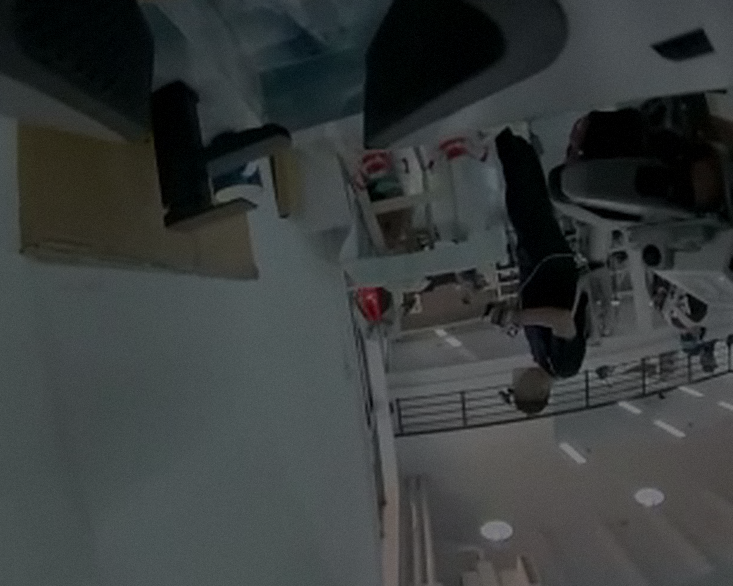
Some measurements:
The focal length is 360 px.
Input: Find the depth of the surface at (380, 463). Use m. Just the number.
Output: 5.74
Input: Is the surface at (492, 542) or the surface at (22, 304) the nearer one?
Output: surface at (22, 304)
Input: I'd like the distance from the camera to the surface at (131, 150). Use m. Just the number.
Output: 0.37
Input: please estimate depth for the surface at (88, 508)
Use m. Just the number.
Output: 0.24
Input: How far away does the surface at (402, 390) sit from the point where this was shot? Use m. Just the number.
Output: 6.85
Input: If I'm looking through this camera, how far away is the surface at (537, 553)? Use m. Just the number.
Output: 5.31
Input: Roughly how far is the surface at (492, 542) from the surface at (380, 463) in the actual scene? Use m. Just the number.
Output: 2.50
